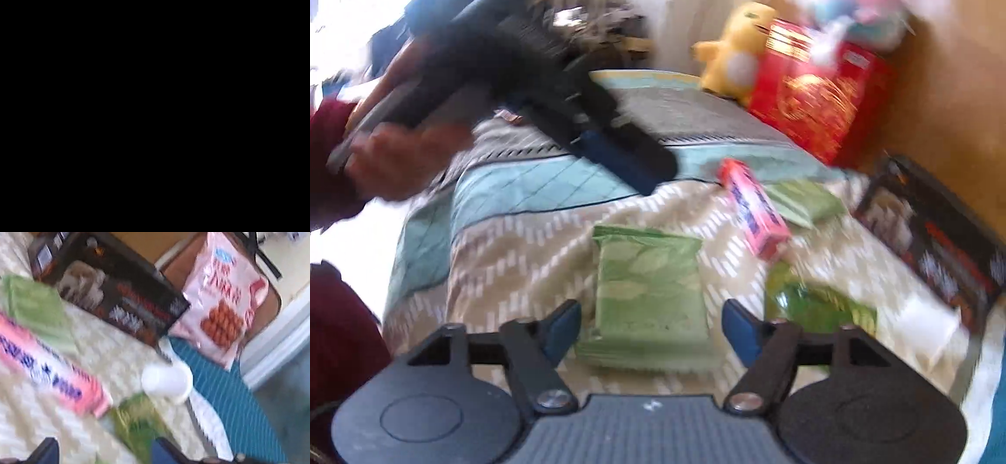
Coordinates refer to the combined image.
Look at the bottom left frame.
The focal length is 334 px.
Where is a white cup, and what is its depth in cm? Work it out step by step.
Position in the image: (167, 380)
Edge pixels: (143, 369), (193, 387)
Apparent size = √((193 − 143)² + (387 − 369)²) = 53 px
Physical size ≈ 5.9 cm
Distance = focal length × physical size ÷ apparent size = 334 × 5.9 ÷ 53 = 37.2 cm
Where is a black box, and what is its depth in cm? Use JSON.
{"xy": [109, 283], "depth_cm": 38.2}
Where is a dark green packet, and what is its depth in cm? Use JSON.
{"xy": [138, 425], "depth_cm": 26.8}
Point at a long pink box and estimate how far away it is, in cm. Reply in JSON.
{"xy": [32, 357], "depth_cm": 22.5}
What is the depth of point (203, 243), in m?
0.599
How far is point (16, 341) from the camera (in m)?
0.220
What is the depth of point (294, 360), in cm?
77.1
